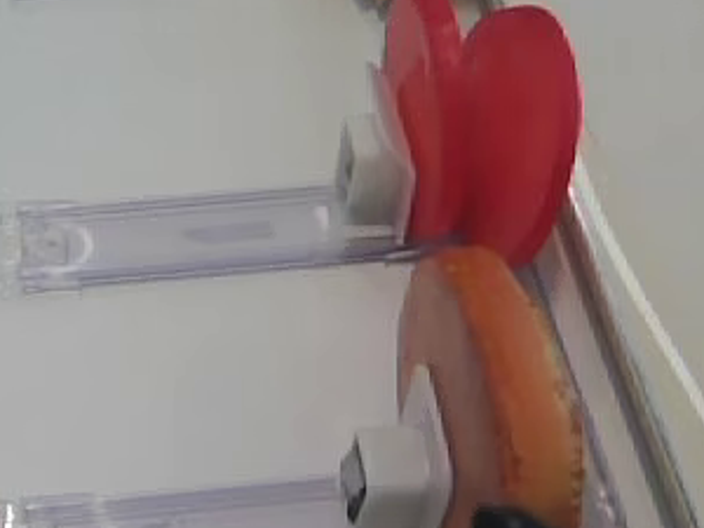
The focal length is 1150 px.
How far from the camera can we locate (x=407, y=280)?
0.40 metres

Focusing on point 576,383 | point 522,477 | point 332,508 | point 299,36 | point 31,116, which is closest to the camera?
point 522,477

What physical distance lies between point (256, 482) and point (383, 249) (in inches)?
3.90

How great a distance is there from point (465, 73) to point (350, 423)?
111 millimetres

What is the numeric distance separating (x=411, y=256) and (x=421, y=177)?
0.138 ft

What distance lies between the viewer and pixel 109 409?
13.86 inches

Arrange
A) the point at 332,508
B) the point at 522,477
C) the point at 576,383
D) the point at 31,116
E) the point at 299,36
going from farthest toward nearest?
the point at 299,36 → the point at 31,116 → the point at 576,383 → the point at 332,508 → the point at 522,477

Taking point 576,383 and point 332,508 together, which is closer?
point 332,508

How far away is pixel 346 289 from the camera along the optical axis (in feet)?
1.28

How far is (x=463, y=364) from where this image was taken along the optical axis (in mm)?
272

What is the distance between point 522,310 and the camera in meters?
0.27

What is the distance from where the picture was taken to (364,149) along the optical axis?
37.1 centimetres

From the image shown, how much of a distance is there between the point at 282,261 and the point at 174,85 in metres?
0.10

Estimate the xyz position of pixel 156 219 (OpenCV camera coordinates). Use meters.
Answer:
(-0.069, -0.016, 0.400)

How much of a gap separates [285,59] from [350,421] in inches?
6.41

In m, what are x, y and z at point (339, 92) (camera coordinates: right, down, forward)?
(-0.005, -0.066, 0.446)

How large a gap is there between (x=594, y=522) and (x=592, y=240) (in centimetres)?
9.7

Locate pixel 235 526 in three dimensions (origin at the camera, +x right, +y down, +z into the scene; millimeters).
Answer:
(-34, 76, 332)

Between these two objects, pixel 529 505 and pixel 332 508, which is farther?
pixel 332 508

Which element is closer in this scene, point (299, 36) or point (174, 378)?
point (174, 378)

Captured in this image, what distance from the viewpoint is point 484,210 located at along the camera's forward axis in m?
0.36

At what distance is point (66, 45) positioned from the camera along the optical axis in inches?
17.73

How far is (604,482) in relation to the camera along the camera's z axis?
1.166 ft
